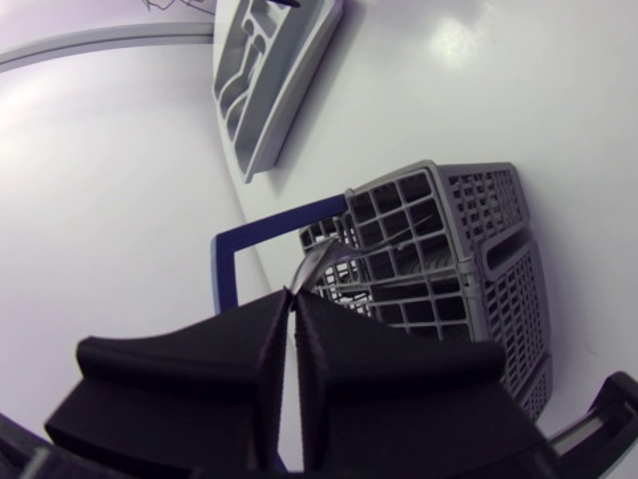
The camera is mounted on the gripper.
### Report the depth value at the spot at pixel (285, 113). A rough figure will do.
41 cm.

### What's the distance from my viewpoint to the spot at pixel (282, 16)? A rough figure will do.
33 cm.

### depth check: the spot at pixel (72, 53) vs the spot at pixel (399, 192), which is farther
The spot at pixel (72, 53).

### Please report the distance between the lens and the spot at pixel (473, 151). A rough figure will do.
22 cm.

